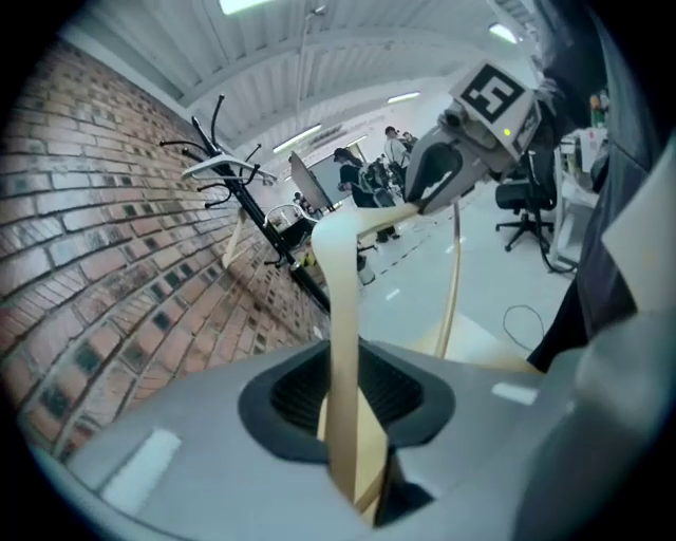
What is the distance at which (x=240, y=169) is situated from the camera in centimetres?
48.5

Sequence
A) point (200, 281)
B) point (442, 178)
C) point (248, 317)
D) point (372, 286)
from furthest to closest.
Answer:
point (372, 286) → point (248, 317) → point (200, 281) → point (442, 178)

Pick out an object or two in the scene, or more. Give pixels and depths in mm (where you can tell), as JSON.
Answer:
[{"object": "rack", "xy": [260, 217], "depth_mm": 544}, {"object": "hanger", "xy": [343, 348]}]

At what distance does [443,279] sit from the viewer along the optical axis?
1.261 m

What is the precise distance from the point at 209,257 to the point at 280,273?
0.670 m

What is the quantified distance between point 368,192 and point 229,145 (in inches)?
98.17

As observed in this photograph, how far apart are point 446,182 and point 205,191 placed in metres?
1.090

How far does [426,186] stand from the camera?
0.193 meters

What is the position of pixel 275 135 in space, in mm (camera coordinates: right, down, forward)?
(-1268, -2542, 2433)

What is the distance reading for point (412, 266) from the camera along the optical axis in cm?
161.4

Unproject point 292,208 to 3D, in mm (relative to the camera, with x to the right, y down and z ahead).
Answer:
(-788, -946, 2436)

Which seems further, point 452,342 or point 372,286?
point 372,286

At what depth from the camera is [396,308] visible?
4.391 feet

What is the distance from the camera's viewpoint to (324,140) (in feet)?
10.985

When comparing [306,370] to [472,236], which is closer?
[306,370]

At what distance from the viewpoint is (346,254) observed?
138 millimetres

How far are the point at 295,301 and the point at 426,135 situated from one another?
3.679 ft

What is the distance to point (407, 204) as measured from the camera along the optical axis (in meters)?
0.187
